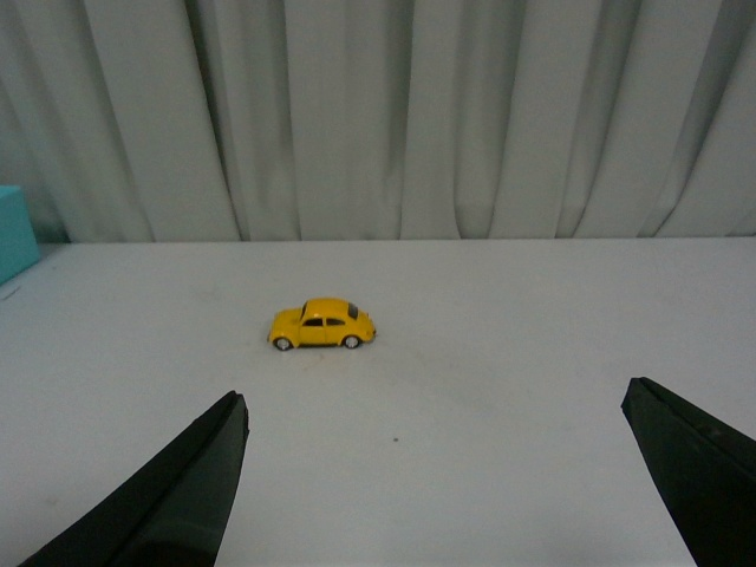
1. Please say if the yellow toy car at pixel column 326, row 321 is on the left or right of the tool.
left
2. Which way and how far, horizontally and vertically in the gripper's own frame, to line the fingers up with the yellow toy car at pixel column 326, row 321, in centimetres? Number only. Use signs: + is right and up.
[-6.2, -20.1]
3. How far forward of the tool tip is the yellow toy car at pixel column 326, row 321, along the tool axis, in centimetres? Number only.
32.5
